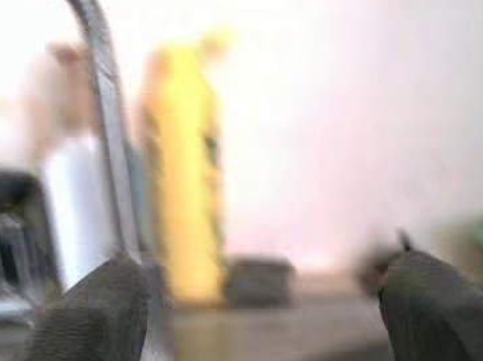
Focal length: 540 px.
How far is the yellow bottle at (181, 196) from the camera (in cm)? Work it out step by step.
True size: about 19.2 cm
Edges: (179, 302), (186, 40)
Size in pixels = sqrt((186 - 179)^2 + (302 - 40)^2) = 262 px
Depth = focal length * true size / size in pixels = 540 * 19.2 / 262 = 39.6 cm
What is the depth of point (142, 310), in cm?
9.3
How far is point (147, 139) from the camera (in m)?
0.389
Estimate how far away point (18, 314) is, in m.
0.374
